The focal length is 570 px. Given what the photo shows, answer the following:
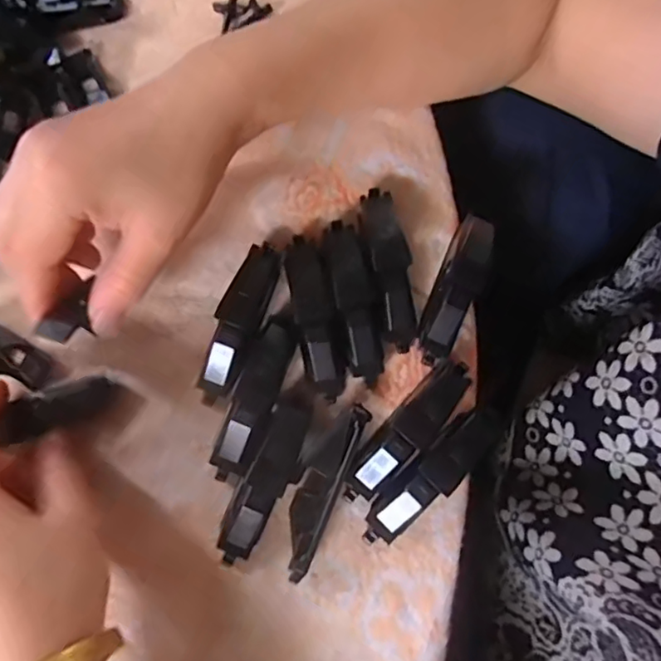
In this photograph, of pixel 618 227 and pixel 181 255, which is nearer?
pixel 181 255

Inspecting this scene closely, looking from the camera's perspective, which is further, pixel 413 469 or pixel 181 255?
pixel 181 255

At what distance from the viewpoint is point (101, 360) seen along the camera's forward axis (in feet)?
0.916

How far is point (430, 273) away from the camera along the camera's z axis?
0.965 feet

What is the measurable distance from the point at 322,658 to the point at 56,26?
13.68 inches

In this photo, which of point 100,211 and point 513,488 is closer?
point 100,211

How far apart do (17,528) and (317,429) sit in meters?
0.133

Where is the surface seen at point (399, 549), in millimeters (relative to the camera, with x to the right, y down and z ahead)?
(32, 102, 271)

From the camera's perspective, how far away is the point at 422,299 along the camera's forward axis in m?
0.293

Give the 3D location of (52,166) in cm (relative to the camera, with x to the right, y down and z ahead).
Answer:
(-10.4, -6.1, 21.0)

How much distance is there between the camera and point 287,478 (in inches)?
10.14

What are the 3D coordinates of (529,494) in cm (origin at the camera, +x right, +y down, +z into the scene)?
(11.0, 9.1, 32.1)

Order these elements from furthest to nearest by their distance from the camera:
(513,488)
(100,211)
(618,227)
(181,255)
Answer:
(618,227)
(513,488)
(181,255)
(100,211)

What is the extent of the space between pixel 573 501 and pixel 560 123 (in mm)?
216

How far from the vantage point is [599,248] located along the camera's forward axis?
15.19 inches

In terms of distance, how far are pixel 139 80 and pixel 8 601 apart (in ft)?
0.832

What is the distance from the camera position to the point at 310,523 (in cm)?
25.5

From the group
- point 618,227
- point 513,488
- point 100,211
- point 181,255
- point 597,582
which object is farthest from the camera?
point 618,227

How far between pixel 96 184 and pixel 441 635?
0.244m

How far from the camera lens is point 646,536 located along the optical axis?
0.908 feet

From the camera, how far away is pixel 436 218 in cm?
29.9

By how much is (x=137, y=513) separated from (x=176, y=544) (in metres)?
0.023

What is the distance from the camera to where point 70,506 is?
23.0 centimetres
